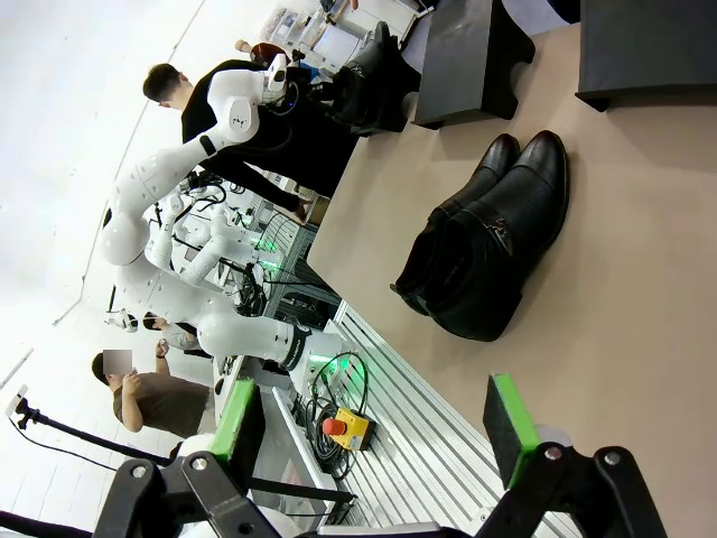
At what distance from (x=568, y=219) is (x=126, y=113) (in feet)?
14.078

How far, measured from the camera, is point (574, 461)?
0.291 feet

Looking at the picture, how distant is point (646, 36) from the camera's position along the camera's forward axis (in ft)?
0.898

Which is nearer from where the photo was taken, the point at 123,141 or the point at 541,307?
the point at 541,307

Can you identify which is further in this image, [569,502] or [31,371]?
[31,371]

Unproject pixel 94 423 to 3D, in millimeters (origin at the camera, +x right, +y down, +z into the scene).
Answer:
(-1967, 1085, 2435)

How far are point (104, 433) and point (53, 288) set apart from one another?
2317 mm

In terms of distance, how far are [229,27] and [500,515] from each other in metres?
4.510

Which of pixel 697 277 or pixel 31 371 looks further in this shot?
pixel 31 371

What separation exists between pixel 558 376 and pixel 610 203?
18.7cm

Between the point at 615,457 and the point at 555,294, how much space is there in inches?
13.87

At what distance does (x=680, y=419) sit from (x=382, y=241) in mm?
647

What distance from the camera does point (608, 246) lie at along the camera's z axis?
35.4 cm

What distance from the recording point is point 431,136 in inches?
30.75

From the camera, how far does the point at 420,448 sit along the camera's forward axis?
696mm

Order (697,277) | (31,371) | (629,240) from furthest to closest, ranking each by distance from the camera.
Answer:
(31,371) → (629,240) → (697,277)

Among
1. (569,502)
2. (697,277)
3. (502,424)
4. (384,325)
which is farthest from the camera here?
(384,325)

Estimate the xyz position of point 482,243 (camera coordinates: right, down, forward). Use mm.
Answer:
(129, -35, 412)

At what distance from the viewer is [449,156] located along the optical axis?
698 mm

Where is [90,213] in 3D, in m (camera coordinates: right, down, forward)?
(-2.857, -0.675, 3.622)

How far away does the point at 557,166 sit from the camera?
1.371ft

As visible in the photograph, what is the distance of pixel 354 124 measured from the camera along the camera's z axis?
957 mm

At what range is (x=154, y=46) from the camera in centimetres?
328.1
